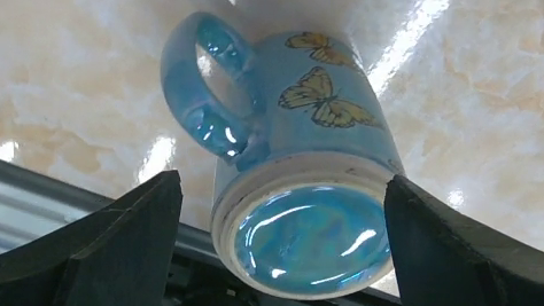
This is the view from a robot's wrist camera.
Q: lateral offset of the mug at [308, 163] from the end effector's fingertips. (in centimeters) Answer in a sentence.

The sideways correction needed to align the end effector with the mug at [308, 163] is 1.0 cm to the right.

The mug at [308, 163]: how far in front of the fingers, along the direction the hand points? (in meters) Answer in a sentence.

Projected onto the approach axis, the distance from the fingertips to the mug at [308, 163] comes to 0.012 m.

